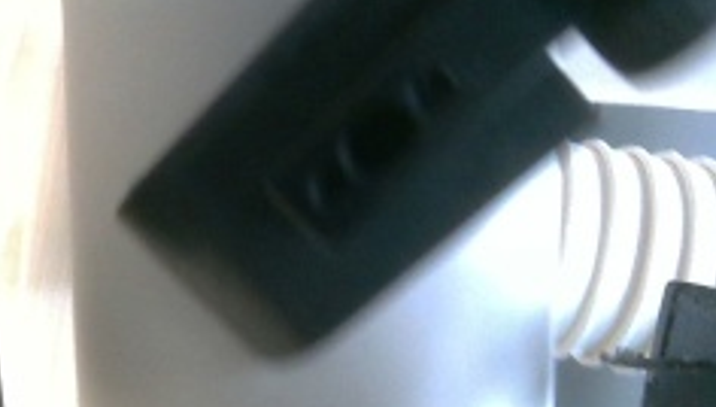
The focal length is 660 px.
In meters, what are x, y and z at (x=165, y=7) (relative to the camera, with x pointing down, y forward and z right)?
(-0.018, 0.060, -0.018)

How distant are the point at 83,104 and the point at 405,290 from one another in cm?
3.8

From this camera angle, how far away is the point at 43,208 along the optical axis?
7.26 inches

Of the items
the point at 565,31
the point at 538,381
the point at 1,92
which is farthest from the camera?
the point at 1,92

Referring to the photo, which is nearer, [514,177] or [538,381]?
[514,177]

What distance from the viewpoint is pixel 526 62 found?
5.3cm

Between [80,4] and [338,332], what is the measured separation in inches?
1.65

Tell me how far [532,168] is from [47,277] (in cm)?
17.6

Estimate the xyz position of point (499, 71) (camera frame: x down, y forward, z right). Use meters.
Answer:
(-0.010, 0.053, 0.010)

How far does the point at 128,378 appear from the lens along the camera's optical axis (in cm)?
6.8

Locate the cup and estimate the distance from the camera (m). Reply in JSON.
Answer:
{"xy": [295, 390], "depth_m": 0.063}

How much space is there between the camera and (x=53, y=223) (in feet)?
0.627

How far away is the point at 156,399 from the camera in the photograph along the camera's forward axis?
67 mm

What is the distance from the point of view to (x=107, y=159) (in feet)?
0.217

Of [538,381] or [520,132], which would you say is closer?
[520,132]

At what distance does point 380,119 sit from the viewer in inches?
2.12

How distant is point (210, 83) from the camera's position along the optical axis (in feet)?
0.208

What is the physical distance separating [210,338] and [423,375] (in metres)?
0.021
